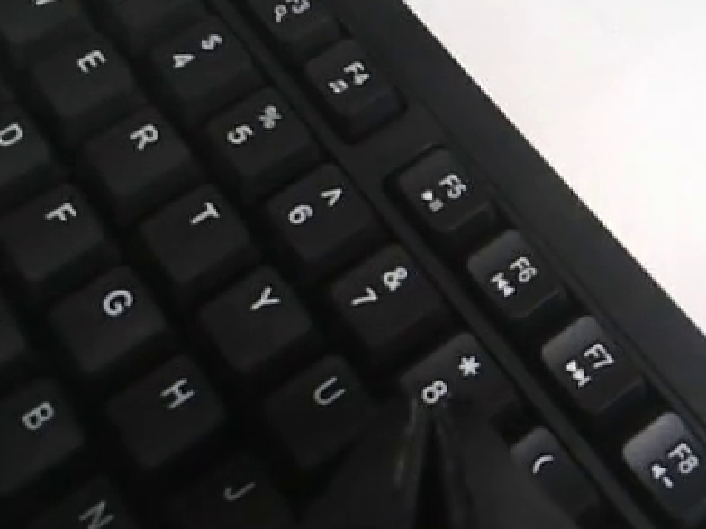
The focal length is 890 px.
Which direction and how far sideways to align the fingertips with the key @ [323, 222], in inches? Left: 0.7 inches
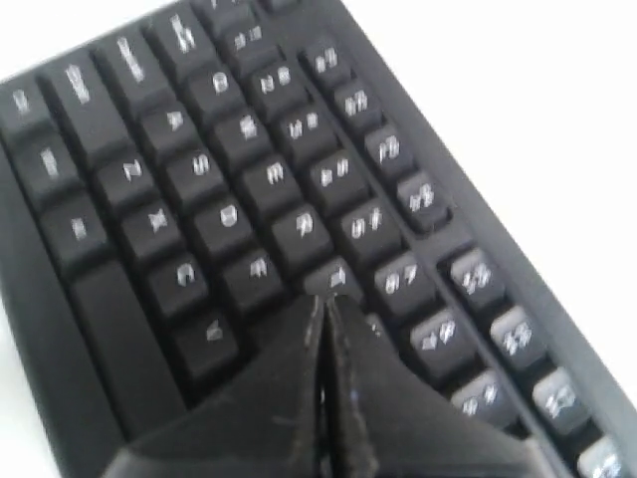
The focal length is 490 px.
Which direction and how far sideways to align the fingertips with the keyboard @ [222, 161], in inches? Left: 1.2 inches
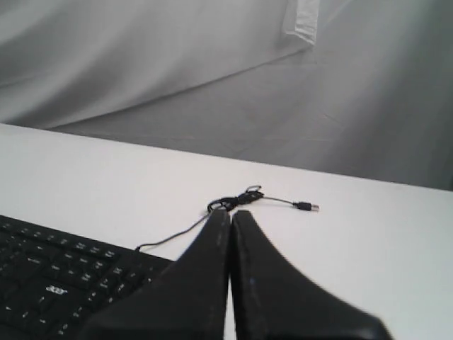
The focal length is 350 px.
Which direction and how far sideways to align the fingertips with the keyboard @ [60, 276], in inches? Left: 6.5 inches
